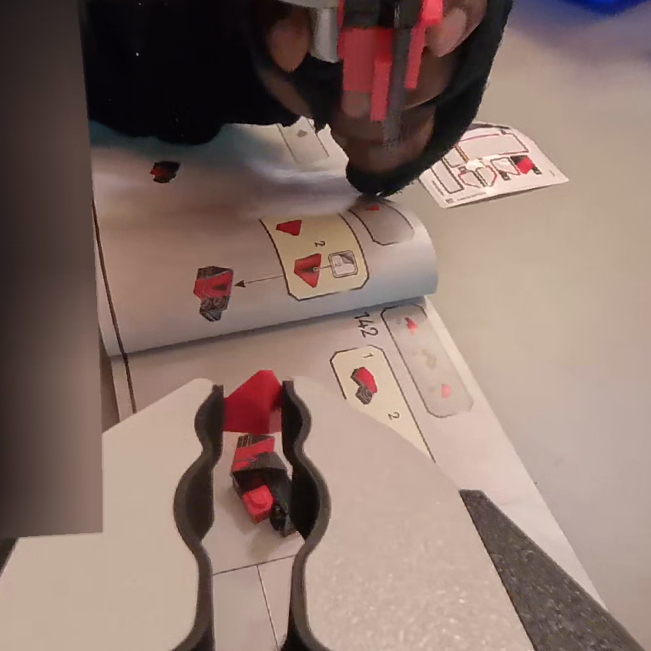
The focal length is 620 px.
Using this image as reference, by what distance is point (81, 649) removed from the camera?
0.063 m

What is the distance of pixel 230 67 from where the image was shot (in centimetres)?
28.8

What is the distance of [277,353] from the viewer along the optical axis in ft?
0.767

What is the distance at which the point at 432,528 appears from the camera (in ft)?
0.283

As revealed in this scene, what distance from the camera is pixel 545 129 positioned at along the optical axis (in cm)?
35.5

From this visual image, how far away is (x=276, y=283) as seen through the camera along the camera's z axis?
0.231 metres

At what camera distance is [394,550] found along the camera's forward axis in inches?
3.21
